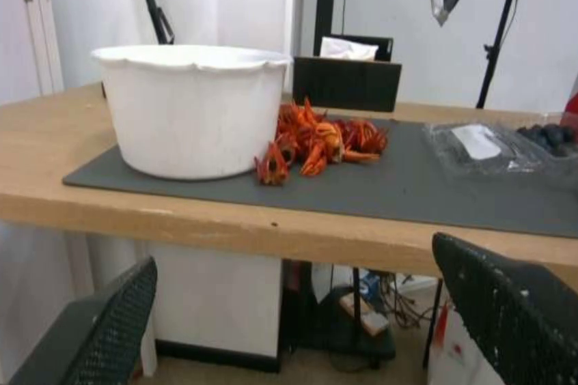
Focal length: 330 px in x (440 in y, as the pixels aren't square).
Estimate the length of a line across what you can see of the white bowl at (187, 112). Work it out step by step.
Actual span ≈ 17.7 cm
Edges: (111, 112), (277, 112)
Apparent span = 277 - 111 = 166 px
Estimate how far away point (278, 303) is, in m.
1.123
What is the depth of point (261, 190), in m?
0.341
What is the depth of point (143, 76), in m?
0.301
